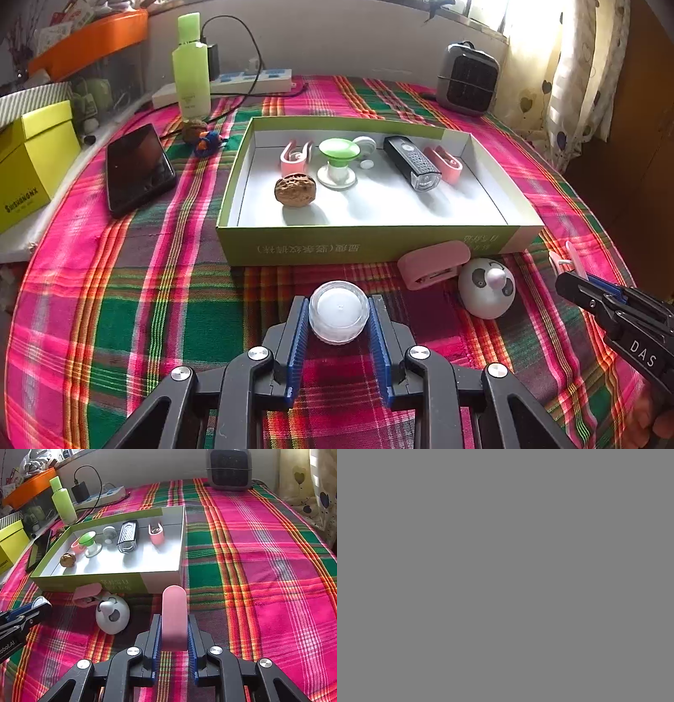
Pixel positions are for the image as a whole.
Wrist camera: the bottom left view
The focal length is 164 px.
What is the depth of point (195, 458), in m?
0.479
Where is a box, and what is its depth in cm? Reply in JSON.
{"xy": [109, 579], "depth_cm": 16.6}
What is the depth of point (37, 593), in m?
0.217
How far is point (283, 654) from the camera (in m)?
0.110
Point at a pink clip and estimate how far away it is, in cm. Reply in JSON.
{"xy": [174, 616], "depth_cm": 10.9}
